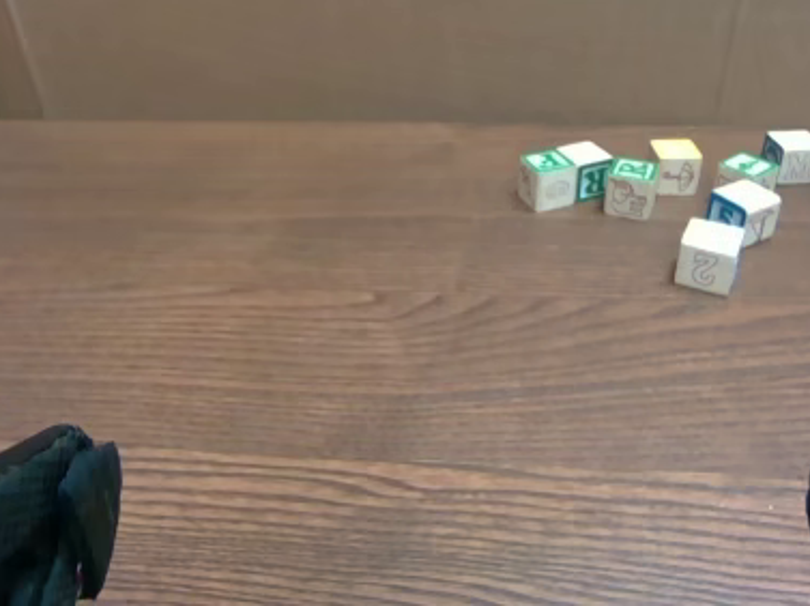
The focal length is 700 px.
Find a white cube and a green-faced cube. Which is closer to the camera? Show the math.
White cube: pixel (710, 241), depth ≈ 38.6 cm
Green-faced cube: pixel (630, 198), depth ≈ 46.2 cm
Compare the depths: 38.6 < 46.2
Closer: white cube
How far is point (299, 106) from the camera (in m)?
0.645
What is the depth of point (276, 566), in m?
0.260
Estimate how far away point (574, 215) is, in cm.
47.4
